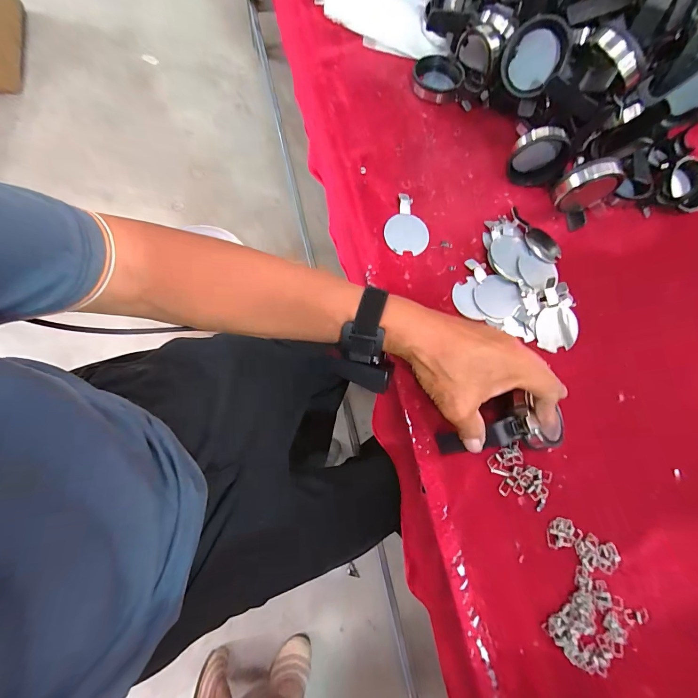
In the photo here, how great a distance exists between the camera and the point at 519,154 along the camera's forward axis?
0.395 meters

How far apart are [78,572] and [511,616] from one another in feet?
1.217

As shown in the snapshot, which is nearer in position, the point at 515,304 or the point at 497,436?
the point at 497,436

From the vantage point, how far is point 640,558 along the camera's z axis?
334 millimetres

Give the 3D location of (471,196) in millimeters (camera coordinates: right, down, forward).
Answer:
(158, -197, 423)

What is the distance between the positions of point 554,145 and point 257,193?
113.6 cm

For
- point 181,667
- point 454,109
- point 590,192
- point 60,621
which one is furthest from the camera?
point 181,667

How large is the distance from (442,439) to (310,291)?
0.199 m

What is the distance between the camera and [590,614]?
303 millimetres

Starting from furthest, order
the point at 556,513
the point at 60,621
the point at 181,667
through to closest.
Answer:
the point at 181,667, the point at 556,513, the point at 60,621

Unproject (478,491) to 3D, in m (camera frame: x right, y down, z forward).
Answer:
(0.131, 0.144, 0.331)

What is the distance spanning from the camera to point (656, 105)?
38.2cm

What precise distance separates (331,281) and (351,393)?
63.8cm

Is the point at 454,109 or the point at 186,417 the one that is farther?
the point at 454,109

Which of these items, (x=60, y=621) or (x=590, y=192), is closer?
(x=60, y=621)

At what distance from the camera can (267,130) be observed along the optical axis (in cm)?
123.0

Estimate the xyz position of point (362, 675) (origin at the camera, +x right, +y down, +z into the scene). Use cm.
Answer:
(3.2, 77.9, 78.3)

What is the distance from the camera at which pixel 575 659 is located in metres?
0.298

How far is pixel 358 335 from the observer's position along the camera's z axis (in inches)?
10.55

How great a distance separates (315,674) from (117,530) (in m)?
0.848

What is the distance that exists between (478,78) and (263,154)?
1.031 metres

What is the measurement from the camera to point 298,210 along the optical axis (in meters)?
1.335

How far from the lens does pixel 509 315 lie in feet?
1.252
